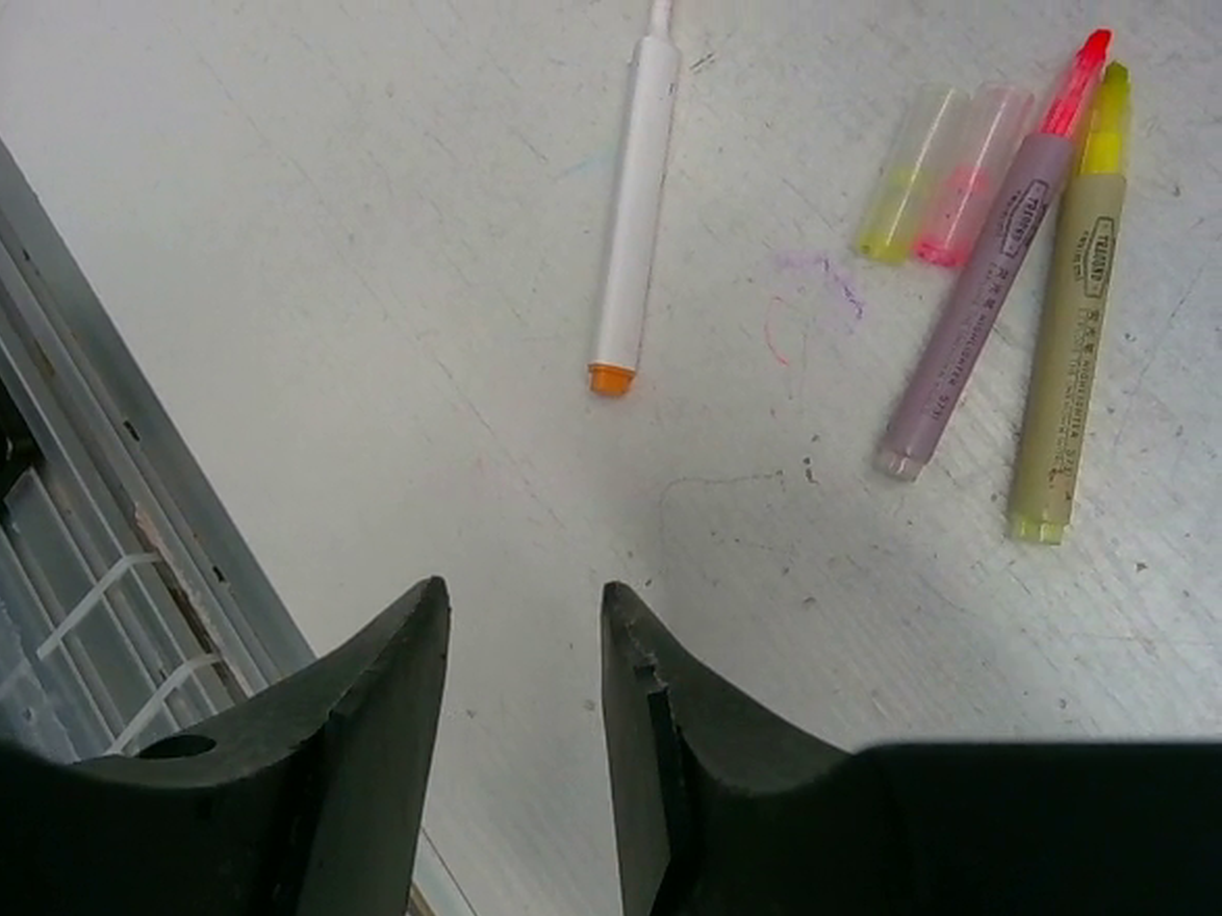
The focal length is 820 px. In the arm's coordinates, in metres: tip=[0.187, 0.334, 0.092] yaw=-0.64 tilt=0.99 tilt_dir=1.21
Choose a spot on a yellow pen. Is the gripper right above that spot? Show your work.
Yellow pen: at (1093, 196)
Where the gripper would land: (643, 586)
Offset right in the image ≈ 0.104 m
Offset up in the image ≈ 0.088 m
Image right, in the arm's axes = (cos(yaw), sin(yaw)) = (cos(-0.64), sin(-0.64)) = (0.802, -0.597)
Image up, in the arm's axes = (-sin(yaw), cos(yaw)) = (0.597, 0.802)
Move = offset right × image right + offset up × image up = 0.104 × (0.802, -0.597) + 0.088 × (0.597, 0.802) = (0.136, 0.008) m
Goal = tip + move = (0.187, 0.334) + (0.136, 0.008) = (0.323, 0.342) m
Distance to move = √(0.136² + 0.008²) = 0.136 m
Lined up (within 0.02 m)? 0.136 ≥ 0.02, so no
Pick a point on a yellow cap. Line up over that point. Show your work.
Yellow cap: at (1108, 119)
Where the gripper would land: (643, 586)
Offset right in the image ≈ 0.108 m
Offset up in the image ≈ 0.105 m
Image right, in the arm's axes = (cos(yaw), sin(yaw)) = (cos(-0.64), sin(-0.64)) = (0.802, -0.597)
Image up, in the arm's axes = (-sin(yaw), cos(yaw)) = (0.597, 0.802)
Move = offset right × image right + offset up × image up = 0.108 × (0.802, -0.597) + 0.105 × (0.597, 0.802) = (0.149, 0.020) m
Goal = tip + move = (0.187, 0.334) + (0.149, 0.020) = (0.336, 0.354) m
Distance to move = √(0.149² + 0.020²) = 0.150 m
Lined up already (within 0.02 m)? 0.150 ≥ 0.02, so no
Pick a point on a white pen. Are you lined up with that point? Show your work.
White pen: at (654, 67)
Where the gripper would land: (643, 586)
Offset right in the image ≈ 0.005 m
Offset up in the image ≈ 0.140 m
Image right, in the arm's axes = (cos(yaw), sin(yaw)) = (cos(-0.64), sin(-0.64)) = (0.802, -0.597)
Image up, in the arm's axes = (-sin(yaw), cos(yaw)) = (0.597, 0.802)
Move = offset right × image right + offset up × image up = 0.005 × (0.802, -0.597) + 0.140 × (0.597, 0.802) = (0.088, 0.109) m
Goal = tip + move = (0.187, 0.334) + (0.088, 0.109) = (0.275, 0.443) m
Distance to move = √(0.088² + 0.109²) = 0.140 m
Lined up (within 0.02 m)? 0.140 ≥ 0.02, so no
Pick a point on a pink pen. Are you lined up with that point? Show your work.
Pink pen: at (1039, 171)
Where the gripper would land: (643, 586)
Offset right in the image ≈ 0.095 m
Offset up in the image ≈ 0.094 m
Image right, in the arm's axes = (cos(yaw), sin(yaw)) = (cos(-0.64), sin(-0.64)) = (0.802, -0.597)
Image up, in the arm's axes = (-sin(yaw), cos(yaw)) = (0.597, 0.802)
Move = offset right × image right + offset up × image up = 0.095 × (0.802, -0.597) + 0.094 × (0.597, 0.802) = (0.132, 0.019) m
Goal = tip + move = (0.187, 0.334) + (0.132, 0.019) = (0.319, 0.353) m
Distance to move = √(0.132² + 0.019²) = 0.133 m
Lined up (within 0.02 m)? 0.133 ≥ 0.02, so no
